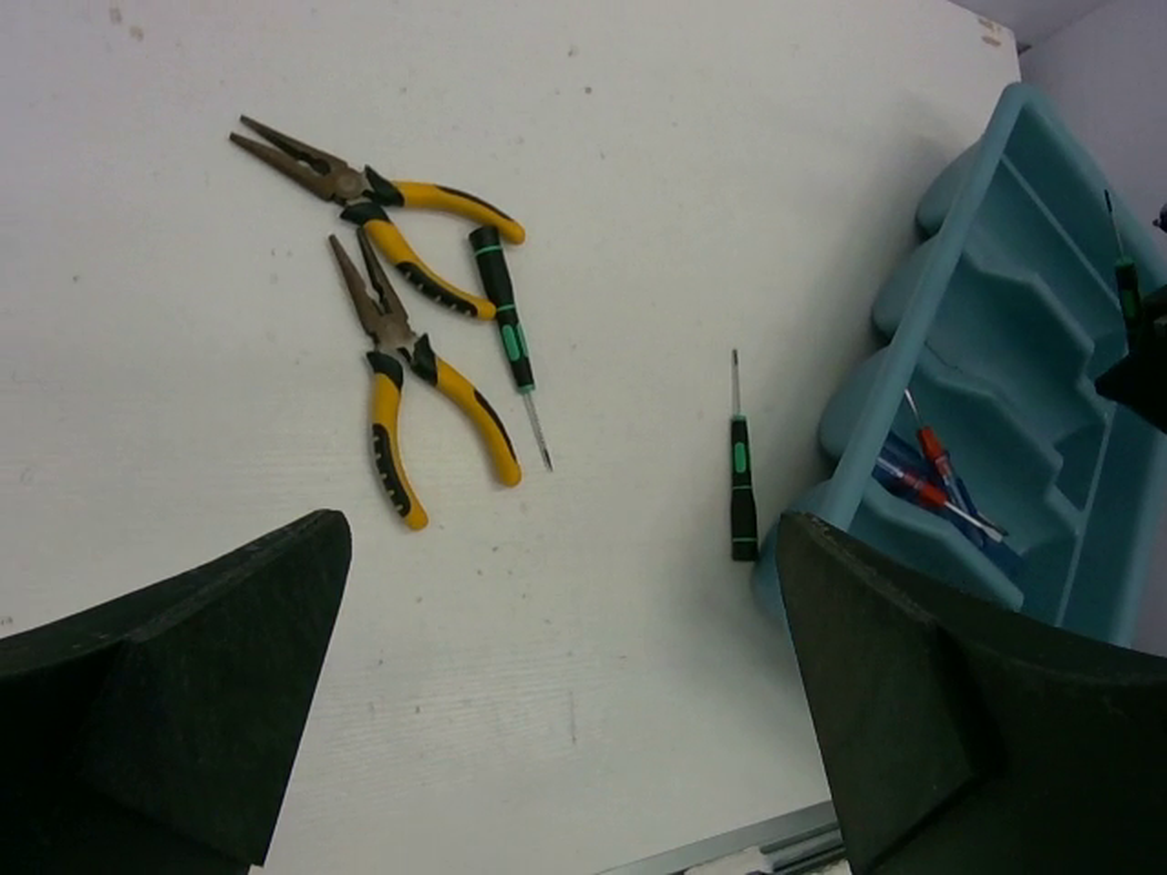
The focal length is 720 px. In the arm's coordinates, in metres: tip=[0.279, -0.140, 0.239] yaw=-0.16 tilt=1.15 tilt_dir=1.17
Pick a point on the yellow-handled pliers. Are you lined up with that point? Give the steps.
Yellow-handled pliers: at (325, 174)
Going straight down, the gripper lands at: (353, 567)
Gap right in the picture ≈ -0.030 m
Gap up in the picture ≈ 0.208 m
Picture right, in the arm's axes = (cos(yaw), sin(yaw)) = (cos(-0.16), sin(-0.16)) = (0.987, -0.159)
Picture up, in the arm's axes = (-sin(yaw), cos(yaw)) = (0.159, 0.987)
Move = gap right × picture right + gap up × picture up = -0.030 × (0.987, -0.159) + 0.208 × (0.159, 0.987) = (0.003, 0.210) m
Target = tip + move = (0.279, -0.140) + (0.003, 0.210) = (0.282, 0.070) m
Distance to move = √(0.003² + 0.210²) = 0.210 m
Lined up (within 0.02 m)? 0.210 ≥ 0.02, so no
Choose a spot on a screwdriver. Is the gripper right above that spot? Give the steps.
Screwdriver: at (484, 237)
Going straight down, the gripper lands at: (353, 567)
Gap right in the picture ≈ 0.057 m
Gap up in the picture ≈ 0.186 m
Picture right, in the arm's axes = (cos(yaw), sin(yaw)) = (cos(-0.16), sin(-0.16)) = (0.987, -0.159)
Picture up, in the arm's axes = (-sin(yaw), cos(yaw)) = (0.159, 0.987)
Move = gap right × picture right + gap up × picture up = 0.057 × (0.987, -0.159) + 0.186 × (0.159, 0.987) = (0.086, 0.175) m
Target = tip + move = (0.279, -0.140) + (0.086, 0.175) = (0.365, 0.035) m
Distance to move = √(0.086² + 0.175²) = 0.195 m
Lined up (within 0.02 m)? 0.195 ≥ 0.02, so no
